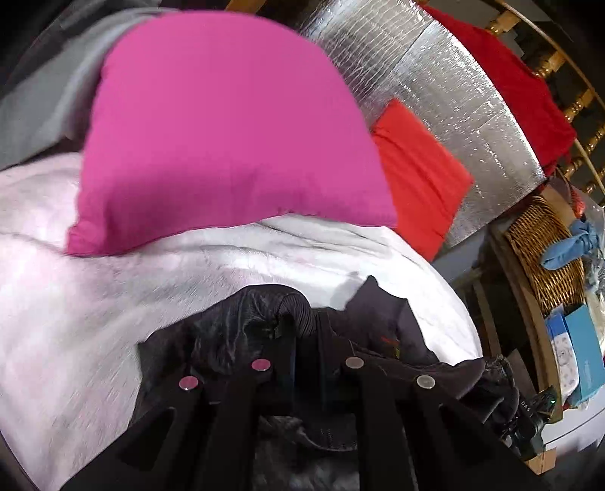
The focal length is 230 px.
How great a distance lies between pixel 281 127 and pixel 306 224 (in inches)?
6.22

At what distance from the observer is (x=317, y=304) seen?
0.892 ft

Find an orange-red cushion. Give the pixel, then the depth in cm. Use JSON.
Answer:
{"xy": [416, 174], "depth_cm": 58.0}

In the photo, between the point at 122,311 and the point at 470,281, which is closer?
the point at 122,311

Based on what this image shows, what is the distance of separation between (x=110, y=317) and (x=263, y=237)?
0.195m

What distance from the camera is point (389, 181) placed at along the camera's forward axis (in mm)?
560

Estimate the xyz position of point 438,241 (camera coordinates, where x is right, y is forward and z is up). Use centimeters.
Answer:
(43.1, 64.2, 5.6)

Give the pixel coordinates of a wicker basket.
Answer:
[541, 246]

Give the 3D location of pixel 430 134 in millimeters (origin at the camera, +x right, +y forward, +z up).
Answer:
(408, 582, 397)

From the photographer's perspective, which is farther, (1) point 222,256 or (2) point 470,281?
(2) point 470,281

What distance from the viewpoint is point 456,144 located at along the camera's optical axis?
592 mm

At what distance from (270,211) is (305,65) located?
0.204 metres

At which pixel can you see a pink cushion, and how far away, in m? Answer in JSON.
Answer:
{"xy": [227, 132], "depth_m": 0.171}

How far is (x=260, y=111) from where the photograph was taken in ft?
0.608

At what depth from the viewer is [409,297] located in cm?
40.8

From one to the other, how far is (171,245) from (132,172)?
8.3cm

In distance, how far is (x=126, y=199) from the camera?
0.146m

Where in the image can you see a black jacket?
(242, 325)

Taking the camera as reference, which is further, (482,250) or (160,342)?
(482,250)

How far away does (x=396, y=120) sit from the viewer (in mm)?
560

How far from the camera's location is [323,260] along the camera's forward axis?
31.9cm

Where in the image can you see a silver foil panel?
(434,74)
